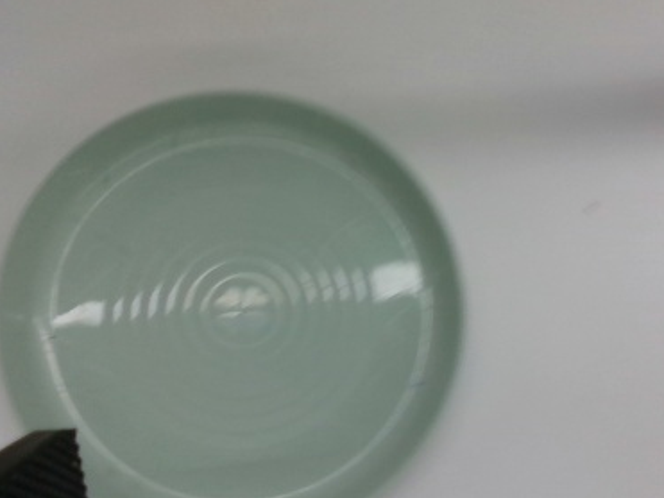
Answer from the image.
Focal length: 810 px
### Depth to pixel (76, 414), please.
0.328 m

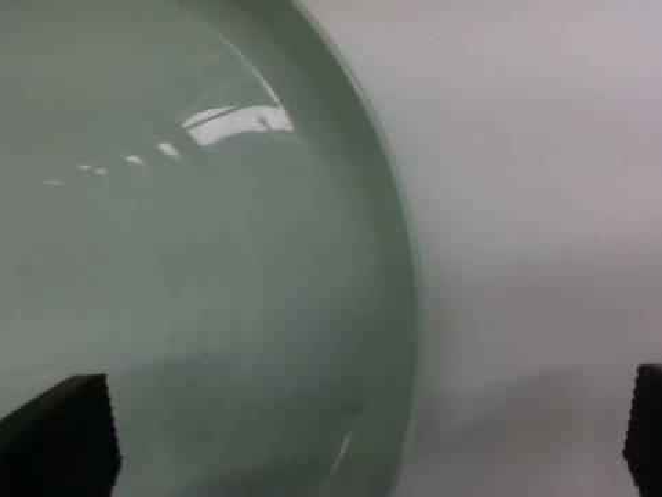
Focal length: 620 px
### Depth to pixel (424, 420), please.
0.140 m

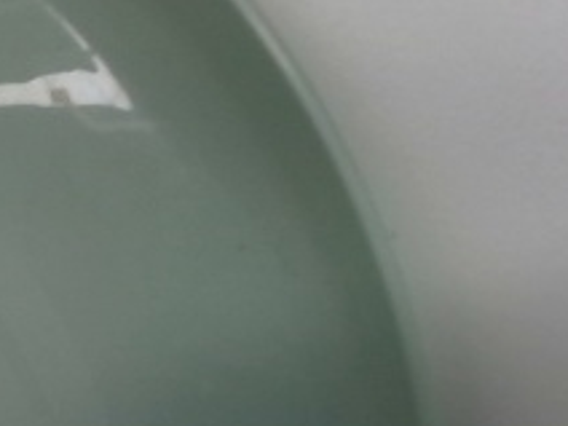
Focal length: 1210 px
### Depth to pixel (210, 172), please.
0.119 m

